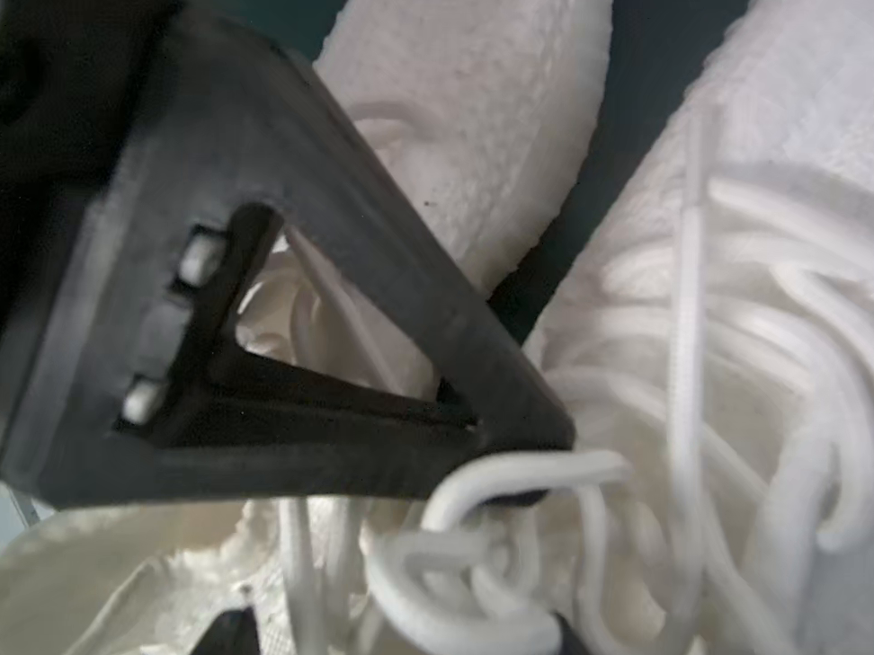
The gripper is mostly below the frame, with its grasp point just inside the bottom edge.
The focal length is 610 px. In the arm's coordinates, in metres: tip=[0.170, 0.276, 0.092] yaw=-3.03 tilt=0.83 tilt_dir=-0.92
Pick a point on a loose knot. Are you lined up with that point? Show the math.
Loose knot: at (475, 581)
Going straight down, the gripper lands at: (389, 643)
Error right in the picture ~ 0.017 m
Error up in the picture ~ 0.011 m
Picture right, in the arm's axes = (cos(yaw), sin(yaw)) = (cos(-3.03), sin(-3.03)) = (-0.994, -0.111)
Picture up, in the arm's axes = (-sin(yaw), cos(yaw)) = (0.111, -0.994)
Move = error right * picture right + error up * picture up = 0.017 * (-0.994, -0.111) + 0.011 * (0.111, -0.994) = (-0.016, -0.013) m
New position = tip + move = (0.170, 0.276) + (-0.016, -0.013) = (0.154, 0.263) m
Distance to move = sqrt((-0.016)**2 + (-0.013)**2) = 0.021 m
Lined up (within 0.02 m)? 0.021 >= 0.02, so no
